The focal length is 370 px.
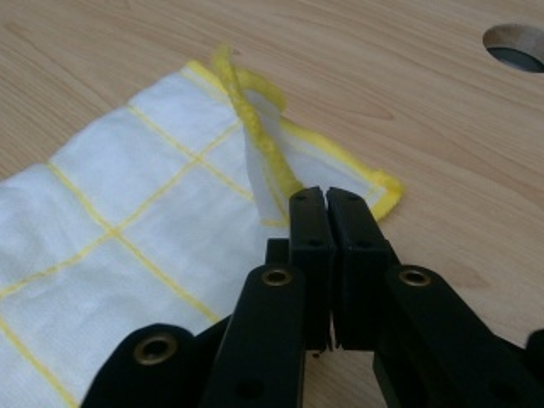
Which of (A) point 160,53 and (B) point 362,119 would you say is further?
(A) point 160,53

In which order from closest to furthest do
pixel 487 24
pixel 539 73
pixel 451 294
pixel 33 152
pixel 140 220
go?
pixel 451 294
pixel 140 220
pixel 33 152
pixel 539 73
pixel 487 24

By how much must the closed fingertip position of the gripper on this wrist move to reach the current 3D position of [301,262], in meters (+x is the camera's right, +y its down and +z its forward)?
(-0.007, 0.004, -0.033)

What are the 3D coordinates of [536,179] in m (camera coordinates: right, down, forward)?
(0.122, -0.011, 0.164)

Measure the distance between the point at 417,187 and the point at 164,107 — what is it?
12.8 cm

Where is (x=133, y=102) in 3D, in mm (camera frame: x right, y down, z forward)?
(-71, -52, 191)

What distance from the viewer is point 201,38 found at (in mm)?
228

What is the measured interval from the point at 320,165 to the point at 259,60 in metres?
0.086

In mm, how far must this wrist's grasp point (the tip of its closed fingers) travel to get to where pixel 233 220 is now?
47

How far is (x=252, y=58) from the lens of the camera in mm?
216

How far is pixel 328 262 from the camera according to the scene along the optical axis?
7.9 centimetres

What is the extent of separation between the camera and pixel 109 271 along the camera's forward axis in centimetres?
14.5

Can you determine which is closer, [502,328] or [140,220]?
[502,328]

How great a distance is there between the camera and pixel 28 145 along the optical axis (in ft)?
0.600

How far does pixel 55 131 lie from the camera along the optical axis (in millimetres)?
187

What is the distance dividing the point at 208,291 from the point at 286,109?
10.5 cm

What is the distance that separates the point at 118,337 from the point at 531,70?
276 millimetres

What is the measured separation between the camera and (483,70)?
0.678 feet

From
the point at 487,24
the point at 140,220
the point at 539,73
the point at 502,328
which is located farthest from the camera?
the point at 487,24

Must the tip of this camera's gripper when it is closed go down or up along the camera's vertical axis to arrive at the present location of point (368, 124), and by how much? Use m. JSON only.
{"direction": "up", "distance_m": 0.049}

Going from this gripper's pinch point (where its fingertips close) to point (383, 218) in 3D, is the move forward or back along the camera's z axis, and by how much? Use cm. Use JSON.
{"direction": "forward", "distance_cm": 4.4}

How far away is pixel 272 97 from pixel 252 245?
89 millimetres

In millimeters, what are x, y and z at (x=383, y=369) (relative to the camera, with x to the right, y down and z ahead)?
(23, 34, 74)

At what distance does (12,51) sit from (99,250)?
15.7 centimetres

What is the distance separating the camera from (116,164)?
6.84 inches

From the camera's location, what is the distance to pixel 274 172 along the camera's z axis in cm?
15.5

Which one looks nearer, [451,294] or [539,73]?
[451,294]
